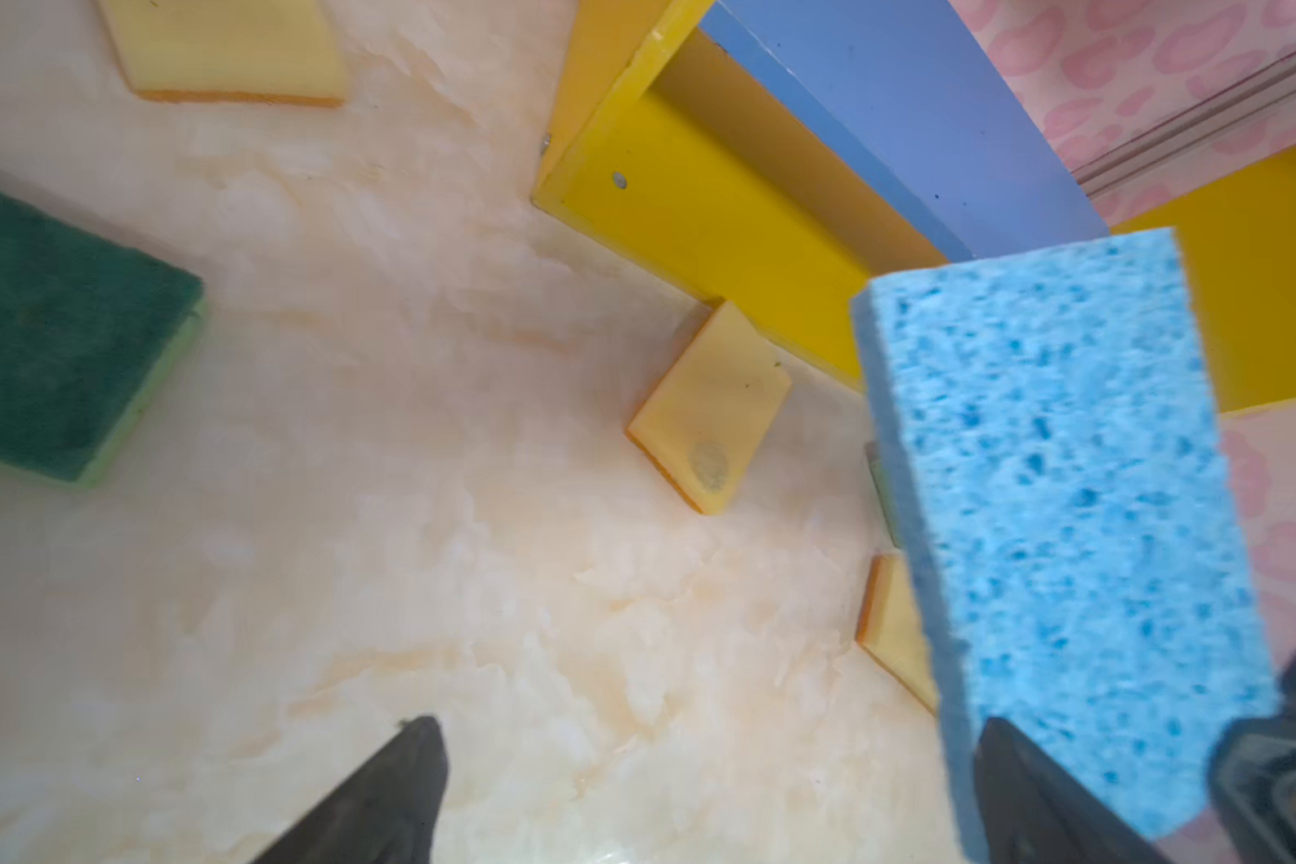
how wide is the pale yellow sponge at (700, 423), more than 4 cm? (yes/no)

yes

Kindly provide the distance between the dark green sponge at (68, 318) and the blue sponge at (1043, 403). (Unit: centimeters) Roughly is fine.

It comes to 27 cm.

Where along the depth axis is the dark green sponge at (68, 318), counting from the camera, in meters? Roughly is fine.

Roughly 0.16 m.

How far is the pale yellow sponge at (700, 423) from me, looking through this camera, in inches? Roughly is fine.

12 in, roughly.

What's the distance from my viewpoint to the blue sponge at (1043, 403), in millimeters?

120 mm or so.

